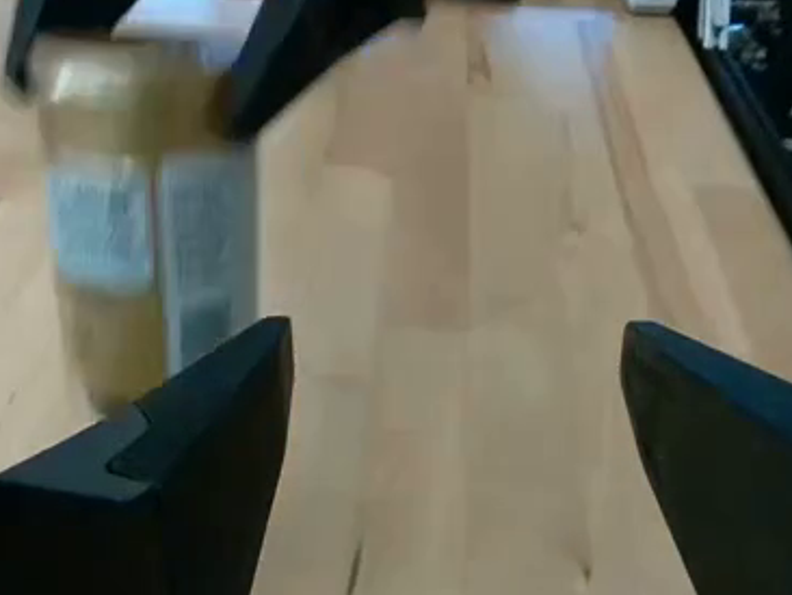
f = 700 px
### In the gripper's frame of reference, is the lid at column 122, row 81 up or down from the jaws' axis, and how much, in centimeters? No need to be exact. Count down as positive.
-3

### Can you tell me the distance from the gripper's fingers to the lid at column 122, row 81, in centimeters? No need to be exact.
11

